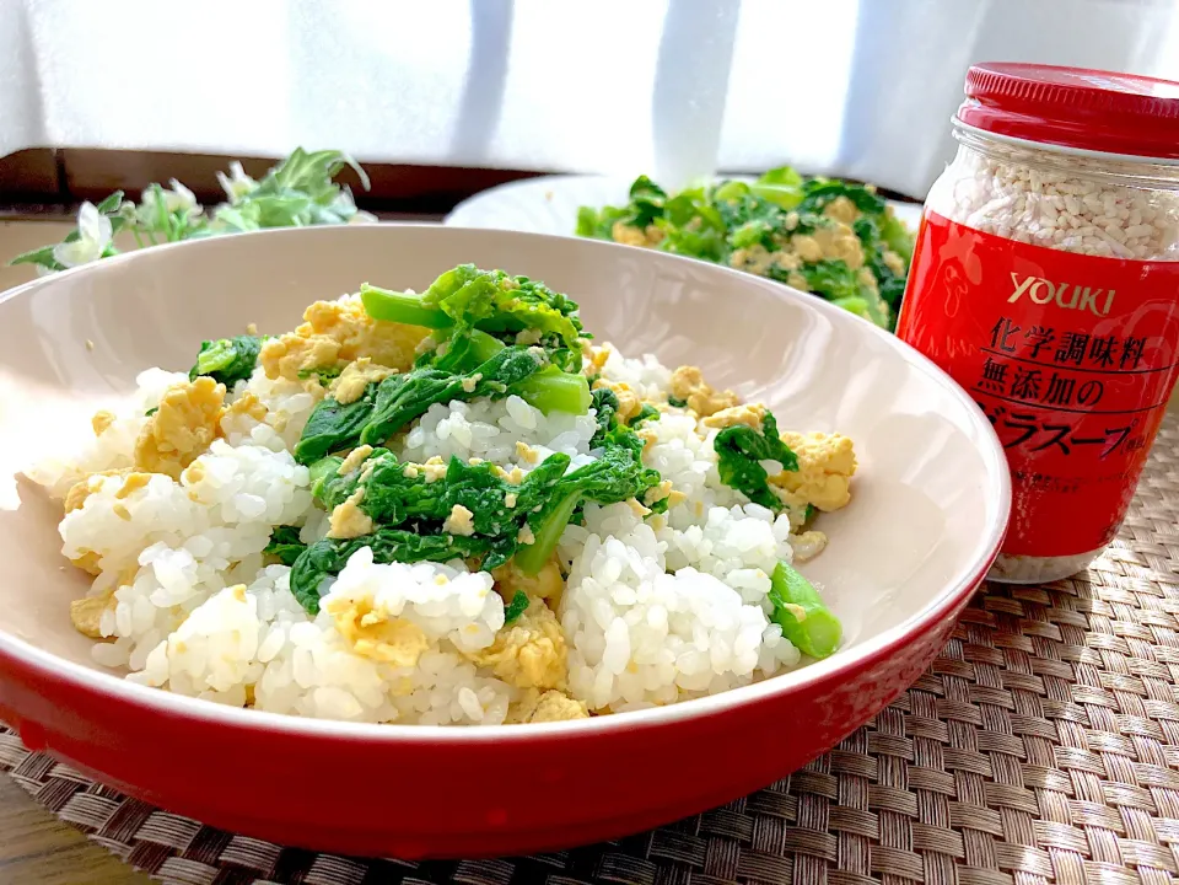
In person, which is bigger, the green leafy vegetable at <472, 491> or the food on white plate at <446, 516>?

The food on white plate

The length of the scrambled egg at <339, 341> is what? (Unit: mm)

About 35 millimeters

Give the depth of the food on white plate at <446, 516> relative to the camera. (Unit: mm)

About 244 millimeters

